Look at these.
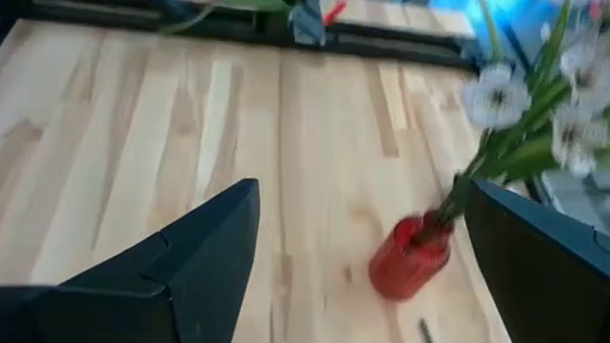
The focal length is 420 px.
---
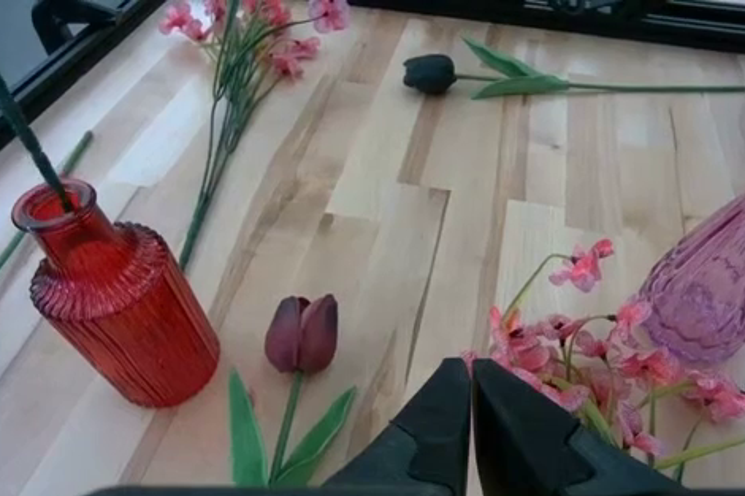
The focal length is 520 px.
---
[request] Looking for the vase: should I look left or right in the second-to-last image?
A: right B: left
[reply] A
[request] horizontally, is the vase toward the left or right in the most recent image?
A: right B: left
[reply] B
